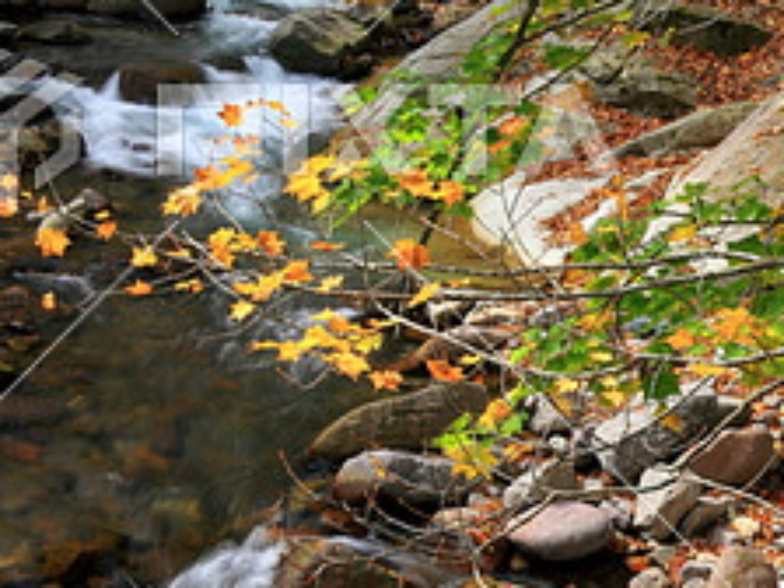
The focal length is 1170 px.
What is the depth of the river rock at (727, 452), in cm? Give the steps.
Endpoints: (704, 482), (771, 428)
Physical size: about 35.1 cm
Apparent size = sqrt((771 - 704)^2 + (482 - 428)^2) = 86 px
Distance from the camera = focal length * physical size / apparent size = 1170 * 35.1 / 86 = 477.5 cm
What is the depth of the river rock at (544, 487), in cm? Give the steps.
Endpoints: (501, 499), (576, 471)
Physical size: about 34.6 cm
Apparent size = sqrt((576 - 501)^2 + (499 - 471)^2) = 80 px
Distance from the camera = focal length * physical size / apparent size = 1170 * 34.6 / 80 = 506.0 cm
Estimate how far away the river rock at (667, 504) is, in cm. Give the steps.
Endpoints: (662, 467), (662, 539)
Physical size: about 29.8 cm
Apparent size = 539 - 467 = 72 px
Distance from the camera = focal length * physical size / apparent size = 1170 * 29.8 / 72 = 484.2 cm
